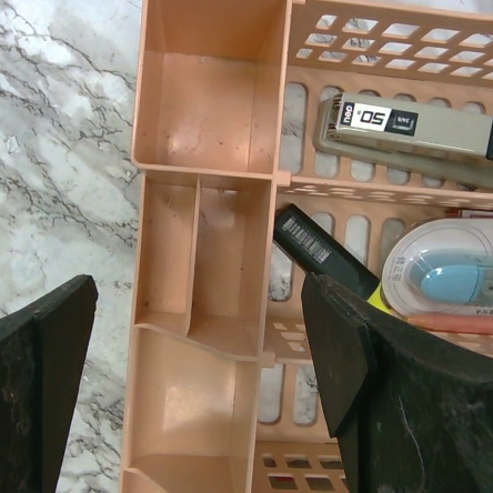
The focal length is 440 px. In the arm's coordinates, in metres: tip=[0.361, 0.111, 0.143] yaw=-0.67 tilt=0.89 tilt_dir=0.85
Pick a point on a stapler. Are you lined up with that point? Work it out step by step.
Stapler: pixel (439, 131)
Going straight down, the gripper lands at: (194, 266)
Error right in the picture ≈ 0.133 m
Error up in the picture ≈ 0.069 m
Picture right, in the arm's axes = (cos(yaw), sin(yaw)) = (cos(-0.67), sin(-0.67)) = (0.784, -0.621)
Picture up, in the arm's axes = (-sin(yaw), cos(yaw)) = (0.621, 0.784)
Move = error right × picture right + error up × picture up = 0.133 × (0.784, -0.621) + 0.069 × (0.621, 0.784) = (0.147, -0.028) m
Target = tip + move = (0.361, 0.111) + (0.147, -0.028) = (0.508, 0.083) m
Length of the move = √(0.147² + (-0.028)²) = 0.150 m
Lined up (within 0.02 m)? 0.150 ≥ 0.02, so no
